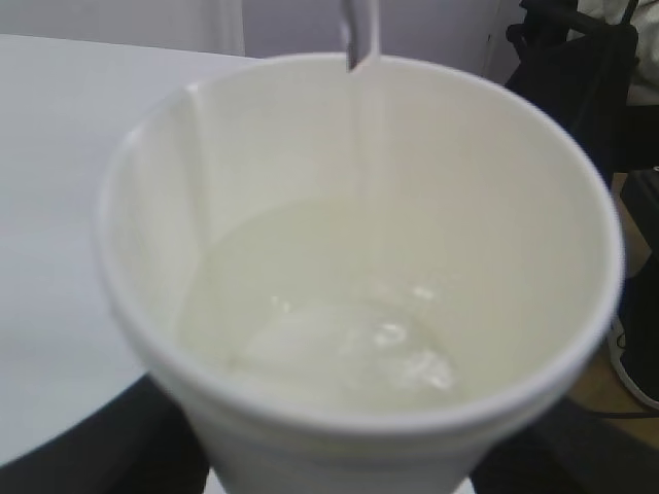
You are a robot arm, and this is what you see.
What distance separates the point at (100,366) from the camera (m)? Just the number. 0.271
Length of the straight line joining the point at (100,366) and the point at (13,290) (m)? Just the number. 0.085
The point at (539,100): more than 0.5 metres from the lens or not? yes
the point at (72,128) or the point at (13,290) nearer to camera point at (13,290)
